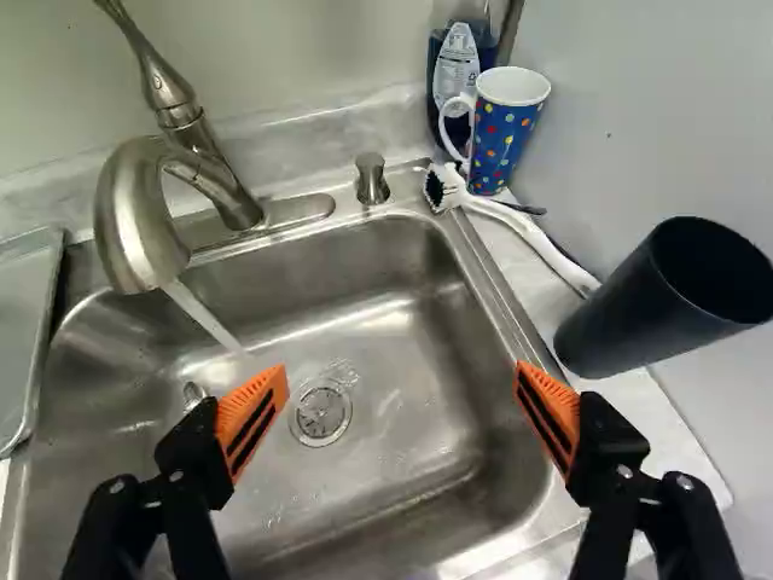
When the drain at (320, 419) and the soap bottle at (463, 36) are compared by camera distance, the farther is the drain.
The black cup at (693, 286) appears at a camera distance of 23.3 cm.
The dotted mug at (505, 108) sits 32.9 cm from the camera.
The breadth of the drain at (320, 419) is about 10.5 cm.
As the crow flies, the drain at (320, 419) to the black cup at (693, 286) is 52.0 cm.
